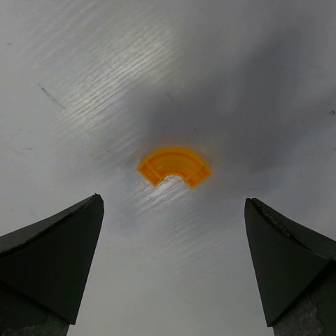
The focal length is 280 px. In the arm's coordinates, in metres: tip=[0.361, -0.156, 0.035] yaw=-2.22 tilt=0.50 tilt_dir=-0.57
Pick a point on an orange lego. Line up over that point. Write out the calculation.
Orange lego: pixel (174, 166)
Where the gripper would land: (176, 182)
Error right in the picture ≈ -0.001 m
Error up in the picture ≈ 0.013 m
Picture right, in the arm's axes = (cos(yaw), sin(yaw)) = (cos(-2.22), sin(-2.22)) = (-0.605, -0.797)
Picture up, in the arm's axes = (-sin(yaw), cos(yaw)) = (0.797, -0.605)
Move = error right · picture right + error up · picture up = -0.001 · (-0.605, -0.797) + 0.013 · (0.797, -0.605) = (0.011, -0.007) m
New position = tip + move = (0.361, -0.156) + (0.011, -0.007) = (0.372, -0.163) m
Length of the move = √(0.011² + (-0.007)²) = 0.013 m
Lined up before the move (within 0.02 m)? 0.013 < 0.02, so yes
